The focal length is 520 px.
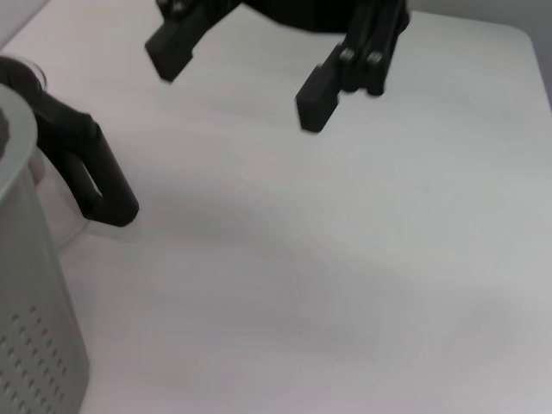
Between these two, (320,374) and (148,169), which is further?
(148,169)

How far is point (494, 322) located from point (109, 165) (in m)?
0.287

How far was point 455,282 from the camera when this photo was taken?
39.6 centimetres

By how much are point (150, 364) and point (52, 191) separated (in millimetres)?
168

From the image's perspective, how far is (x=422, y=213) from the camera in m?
0.442

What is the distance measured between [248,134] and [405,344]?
0.239 metres

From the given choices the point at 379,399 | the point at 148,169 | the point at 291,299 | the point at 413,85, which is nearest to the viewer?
the point at 379,399

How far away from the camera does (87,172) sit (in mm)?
385

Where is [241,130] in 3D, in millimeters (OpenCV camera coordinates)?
(-27, -76, 496)

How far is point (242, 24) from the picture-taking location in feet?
2.036

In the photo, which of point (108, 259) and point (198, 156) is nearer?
point (108, 259)

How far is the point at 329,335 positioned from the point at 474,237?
0.157m

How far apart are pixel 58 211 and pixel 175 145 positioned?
120 mm

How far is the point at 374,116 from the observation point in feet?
1.723

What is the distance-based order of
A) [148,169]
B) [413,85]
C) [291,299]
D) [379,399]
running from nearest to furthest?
[379,399]
[291,299]
[148,169]
[413,85]

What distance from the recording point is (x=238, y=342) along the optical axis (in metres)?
0.350

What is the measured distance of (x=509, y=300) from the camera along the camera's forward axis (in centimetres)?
38.8

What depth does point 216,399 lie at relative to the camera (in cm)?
32.4

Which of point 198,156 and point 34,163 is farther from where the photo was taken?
point 198,156

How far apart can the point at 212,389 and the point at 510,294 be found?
0.228m

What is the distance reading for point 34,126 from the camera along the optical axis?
198 millimetres

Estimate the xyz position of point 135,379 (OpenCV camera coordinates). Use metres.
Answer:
(-0.083, 0.105, 0.329)

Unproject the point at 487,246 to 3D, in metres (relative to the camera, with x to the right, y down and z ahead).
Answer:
(0.174, 0.029, 0.423)
